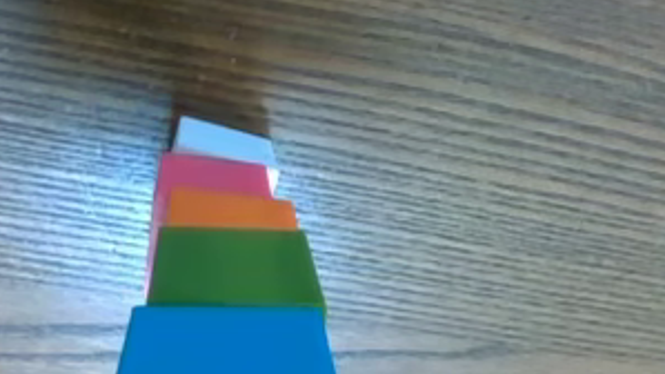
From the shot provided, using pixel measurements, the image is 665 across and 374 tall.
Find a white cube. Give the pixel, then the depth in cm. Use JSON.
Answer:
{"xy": [223, 143], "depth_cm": 19.1}

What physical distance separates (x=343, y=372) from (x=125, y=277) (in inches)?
2.94

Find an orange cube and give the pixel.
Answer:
(225, 210)

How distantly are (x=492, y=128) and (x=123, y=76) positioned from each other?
0.334 ft

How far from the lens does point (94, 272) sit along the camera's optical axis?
20.5 cm

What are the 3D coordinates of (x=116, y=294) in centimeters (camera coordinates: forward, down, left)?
(20.8, 3.2, 6.4)

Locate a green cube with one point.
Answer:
[234,272]

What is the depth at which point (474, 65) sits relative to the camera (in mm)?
204

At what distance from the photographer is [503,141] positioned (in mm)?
212

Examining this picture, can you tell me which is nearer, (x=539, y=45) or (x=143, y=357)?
(x=143, y=357)

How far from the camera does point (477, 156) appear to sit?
0.213m

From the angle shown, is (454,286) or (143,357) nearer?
(143,357)

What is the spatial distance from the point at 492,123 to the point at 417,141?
0.021m

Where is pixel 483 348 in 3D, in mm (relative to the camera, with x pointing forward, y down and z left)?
(234, 50, -46)

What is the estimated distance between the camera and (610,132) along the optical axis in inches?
8.53

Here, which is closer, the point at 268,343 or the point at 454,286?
the point at 268,343

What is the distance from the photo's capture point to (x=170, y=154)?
0.590 ft

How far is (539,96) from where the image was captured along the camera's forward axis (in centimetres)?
21.0

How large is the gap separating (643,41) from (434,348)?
10.4 cm

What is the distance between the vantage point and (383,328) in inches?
8.91
